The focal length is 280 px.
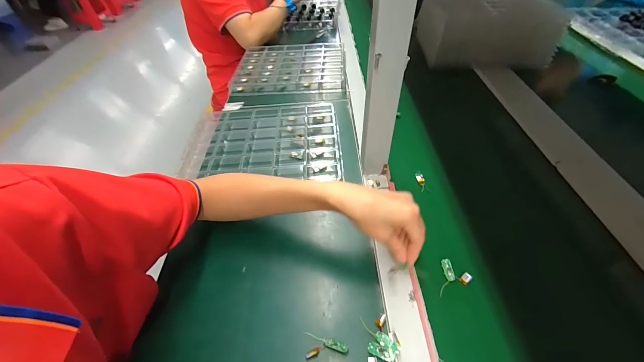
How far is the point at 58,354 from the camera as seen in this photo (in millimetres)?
177

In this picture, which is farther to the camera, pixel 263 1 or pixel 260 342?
pixel 263 1

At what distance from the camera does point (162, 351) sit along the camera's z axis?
0.313m

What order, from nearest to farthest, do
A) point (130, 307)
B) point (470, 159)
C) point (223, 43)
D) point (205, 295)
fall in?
point (130, 307) < point (205, 295) < point (470, 159) < point (223, 43)

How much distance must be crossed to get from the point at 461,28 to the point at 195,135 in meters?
0.642

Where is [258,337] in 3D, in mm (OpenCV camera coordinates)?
(-73, 181, 324)

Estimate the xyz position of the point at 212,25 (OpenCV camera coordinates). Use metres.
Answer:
(-0.343, -0.487, 0.874)

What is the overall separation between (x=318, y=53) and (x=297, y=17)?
286 mm

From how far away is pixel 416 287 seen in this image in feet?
1.153

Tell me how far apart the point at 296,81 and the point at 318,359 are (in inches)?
23.23

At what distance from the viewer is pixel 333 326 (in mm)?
330

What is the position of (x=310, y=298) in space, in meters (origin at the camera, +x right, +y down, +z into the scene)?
(-0.014, 0.149, 0.354)

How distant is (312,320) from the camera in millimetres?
336

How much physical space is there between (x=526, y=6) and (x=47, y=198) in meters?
0.852

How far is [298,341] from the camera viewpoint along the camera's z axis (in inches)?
12.63

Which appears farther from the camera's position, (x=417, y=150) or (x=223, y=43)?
(x=223, y=43)

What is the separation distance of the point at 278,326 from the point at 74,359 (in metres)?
0.185

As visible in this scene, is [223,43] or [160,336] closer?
[160,336]

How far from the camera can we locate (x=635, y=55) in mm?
707

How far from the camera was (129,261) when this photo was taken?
27.1cm

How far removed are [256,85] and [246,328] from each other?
1.808 ft

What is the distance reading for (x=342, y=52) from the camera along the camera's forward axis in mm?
788

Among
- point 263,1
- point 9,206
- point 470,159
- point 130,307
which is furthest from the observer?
point 263,1
